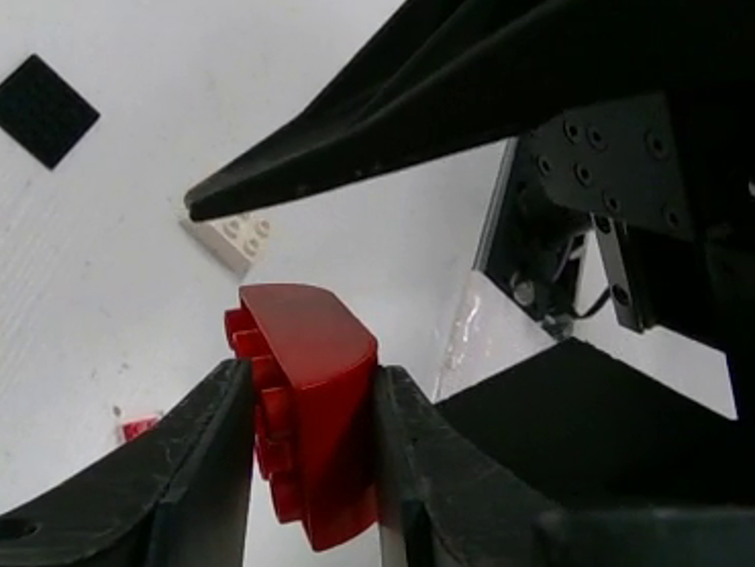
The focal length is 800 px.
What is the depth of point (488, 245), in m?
0.652
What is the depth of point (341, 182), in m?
0.140
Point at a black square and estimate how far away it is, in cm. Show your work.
Position in the image: (33, 105)
Edge pixels: (7, 80), (75, 144)
Apparent span = √((75 - 7)² + (144 - 80)²) = 93 px
Physical span ≈ 4.7 cm
Depth = focal length × physical span / apparent span = 800 × 4.7 / 93 = 40.4 cm
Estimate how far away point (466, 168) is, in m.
0.669
